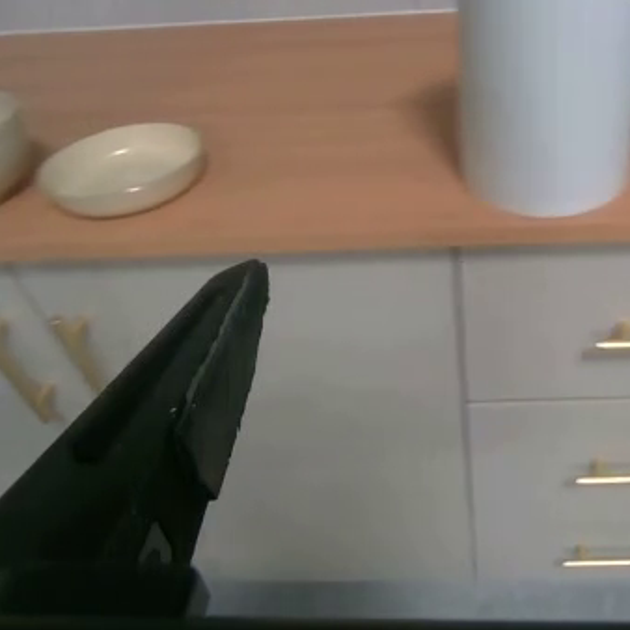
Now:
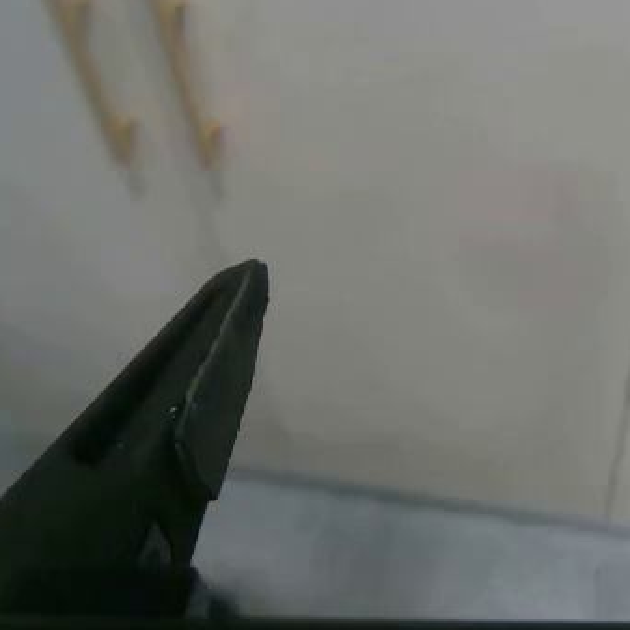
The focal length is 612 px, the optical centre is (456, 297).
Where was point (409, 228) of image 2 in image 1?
[285, 436]
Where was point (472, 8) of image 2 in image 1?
[304, 326]
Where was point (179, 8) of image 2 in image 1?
[83, 325]
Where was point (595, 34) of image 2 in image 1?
[391, 336]
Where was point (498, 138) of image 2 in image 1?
[339, 388]
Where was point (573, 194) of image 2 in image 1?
[399, 412]
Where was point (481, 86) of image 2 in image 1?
[320, 363]
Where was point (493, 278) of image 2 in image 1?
[354, 458]
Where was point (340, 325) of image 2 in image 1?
[244, 492]
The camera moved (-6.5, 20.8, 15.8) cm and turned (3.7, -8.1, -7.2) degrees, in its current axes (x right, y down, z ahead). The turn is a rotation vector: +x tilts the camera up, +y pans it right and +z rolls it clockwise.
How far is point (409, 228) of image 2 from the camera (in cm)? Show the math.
Match in image 1: (285, 436)
Lens distortion: small
Without the rotation = (285, 436) rotated by (-3.7, 8.1, 7.2) degrees = (355, 456)
Shift in y = 456 - 228 = 228 px
Pixels from centre = 456 - 297 = 159 px
Depth = (focal length × move down - pixels from centre × move ahead) / shift = (612 × 20.8 - 159 × 15.8) / 228 = (12729.6 - 2512.2) / 228 = 10217.4 / 228 = 44.8 cm
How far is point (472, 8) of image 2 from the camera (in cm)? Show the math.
Match in image 1: (304, 326)
Lens distortion: small
Without the rotation = (304, 326) rotated by (-3.7, 8.1, 7.2) degrees = (388, 351)
Shift in y = 351 - 8 = 343 px
Pixels from centre = 351 - 297 = 54 px
Depth = (focal length × move down - pixels from centre × move ahead) / shift = (612 × 20.8 - 54 × 15.8) / 343 = (12729.6 - 853.2) / 343 = 11876.4 / 343 = 34.6 cm
